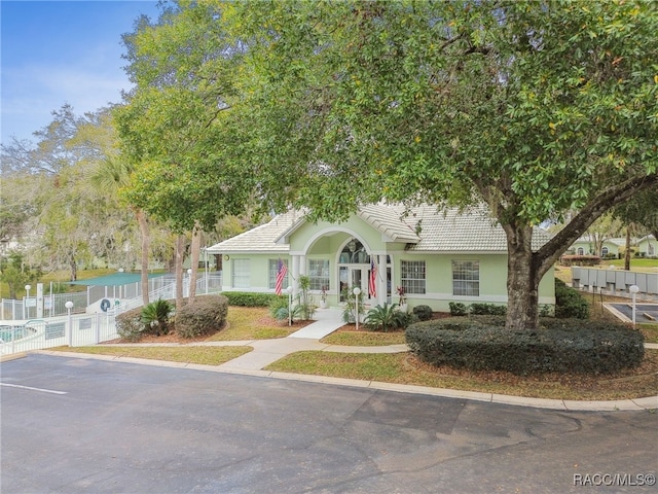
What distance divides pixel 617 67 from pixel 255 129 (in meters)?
6.93

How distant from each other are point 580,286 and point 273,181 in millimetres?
28271

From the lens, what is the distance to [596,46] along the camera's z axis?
671 centimetres

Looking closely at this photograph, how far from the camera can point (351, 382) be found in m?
9.58

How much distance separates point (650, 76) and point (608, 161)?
1405mm

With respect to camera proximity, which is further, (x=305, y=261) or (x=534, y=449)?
(x=305, y=261)

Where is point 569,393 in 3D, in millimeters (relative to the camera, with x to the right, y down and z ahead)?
(4918, 3001, 8398)

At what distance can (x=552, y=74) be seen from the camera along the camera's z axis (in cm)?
681

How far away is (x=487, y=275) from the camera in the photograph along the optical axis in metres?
17.9

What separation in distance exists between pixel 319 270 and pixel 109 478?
1617 cm

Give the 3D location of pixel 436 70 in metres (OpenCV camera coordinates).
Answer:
(2.08, -3.42, 7.95)

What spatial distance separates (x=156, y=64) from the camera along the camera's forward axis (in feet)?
47.0

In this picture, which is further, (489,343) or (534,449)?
(489,343)

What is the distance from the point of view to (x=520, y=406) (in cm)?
784

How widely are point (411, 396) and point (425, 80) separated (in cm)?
618

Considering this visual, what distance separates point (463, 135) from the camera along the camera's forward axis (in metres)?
7.80

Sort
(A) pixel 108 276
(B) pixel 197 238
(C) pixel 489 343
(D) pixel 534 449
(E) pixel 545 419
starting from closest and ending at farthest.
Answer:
(D) pixel 534 449 → (E) pixel 545 419 → (C) pixel 489 343 → (B) pixel 197 238 → (A) pixel 108 276

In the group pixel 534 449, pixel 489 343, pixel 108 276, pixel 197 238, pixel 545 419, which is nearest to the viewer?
pixel 534 449

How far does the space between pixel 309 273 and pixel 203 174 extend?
488 inches

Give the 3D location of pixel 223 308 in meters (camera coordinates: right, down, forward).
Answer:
(-4.42, 2.56, 17.19)

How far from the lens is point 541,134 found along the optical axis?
22.4ft

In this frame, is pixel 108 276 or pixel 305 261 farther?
pixel 108 276

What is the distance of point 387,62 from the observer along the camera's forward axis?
25.8ft
